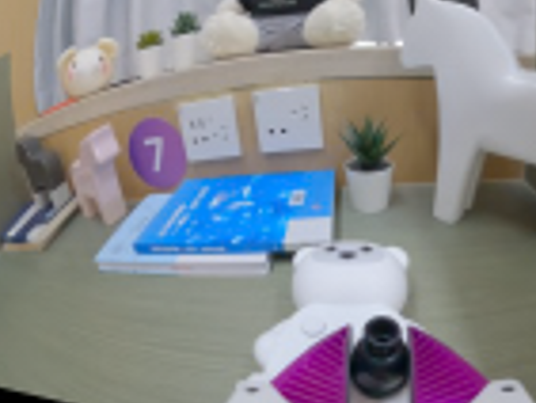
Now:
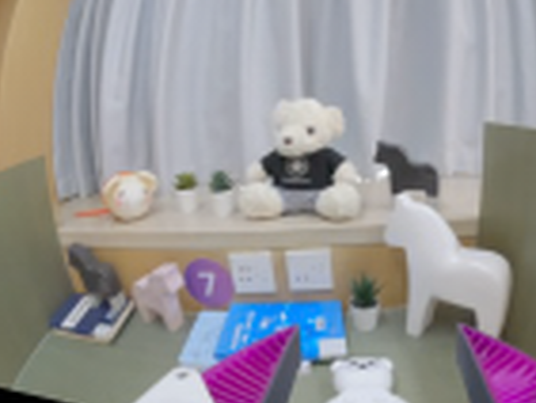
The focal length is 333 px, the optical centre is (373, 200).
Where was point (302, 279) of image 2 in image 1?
[277, 132]
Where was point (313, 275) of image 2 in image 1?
[294, 126]
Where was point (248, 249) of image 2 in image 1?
[204, 94]
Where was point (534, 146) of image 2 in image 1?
out of view
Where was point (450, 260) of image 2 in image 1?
[507, 79]
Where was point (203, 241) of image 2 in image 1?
[149, 93]
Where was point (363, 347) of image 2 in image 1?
[359, 233]
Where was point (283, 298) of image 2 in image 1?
[251, 166]
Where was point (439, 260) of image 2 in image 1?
[490, 80]
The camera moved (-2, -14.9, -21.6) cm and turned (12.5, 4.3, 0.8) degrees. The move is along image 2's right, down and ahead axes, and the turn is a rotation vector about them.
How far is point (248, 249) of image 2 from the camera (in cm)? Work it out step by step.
In image 1: (204, 94)
Lens distortion: too large to triangulate
Depth ~ 61.7 cm
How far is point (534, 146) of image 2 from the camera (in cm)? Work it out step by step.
In image 1: out of view, so can't triangulate
Depth ~ 45.8 cm
